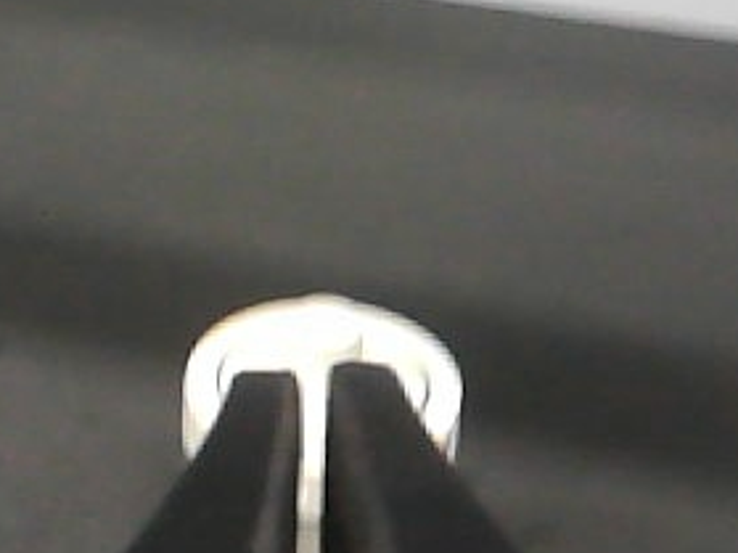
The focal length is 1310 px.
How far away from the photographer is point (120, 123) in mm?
704

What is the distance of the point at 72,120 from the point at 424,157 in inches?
7.60

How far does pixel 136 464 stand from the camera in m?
0.47

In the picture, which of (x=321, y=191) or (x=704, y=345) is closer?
(x=704, y=345)

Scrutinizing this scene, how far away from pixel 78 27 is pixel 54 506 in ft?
1.47

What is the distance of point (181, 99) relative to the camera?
73.6cm

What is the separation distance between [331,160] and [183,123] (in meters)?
0.09

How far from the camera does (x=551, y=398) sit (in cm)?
52.3

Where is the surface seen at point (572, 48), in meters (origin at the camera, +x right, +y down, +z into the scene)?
(0.134, -0.148, 0.845)

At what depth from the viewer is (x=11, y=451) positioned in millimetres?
471

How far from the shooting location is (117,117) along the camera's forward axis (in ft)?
2.33

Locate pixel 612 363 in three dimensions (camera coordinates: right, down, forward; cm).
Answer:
(10.0, 3.5, 54.5)

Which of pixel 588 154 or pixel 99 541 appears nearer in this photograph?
pixel 99 541

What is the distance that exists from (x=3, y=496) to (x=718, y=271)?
338 millimetres

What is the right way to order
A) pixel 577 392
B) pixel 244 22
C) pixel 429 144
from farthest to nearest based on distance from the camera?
pixel 244 22
pixel 429 144
pixel 577 392

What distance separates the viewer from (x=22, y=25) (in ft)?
2.69

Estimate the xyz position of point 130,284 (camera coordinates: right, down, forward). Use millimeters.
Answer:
(-103, 3, 568)

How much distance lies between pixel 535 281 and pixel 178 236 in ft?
0.54

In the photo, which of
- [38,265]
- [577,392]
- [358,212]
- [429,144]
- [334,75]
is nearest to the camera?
[577,392]

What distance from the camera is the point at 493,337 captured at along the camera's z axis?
55.5 cm

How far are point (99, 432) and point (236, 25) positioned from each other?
0.42 meters

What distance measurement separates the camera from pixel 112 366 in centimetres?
51.6

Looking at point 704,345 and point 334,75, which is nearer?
point 704,345
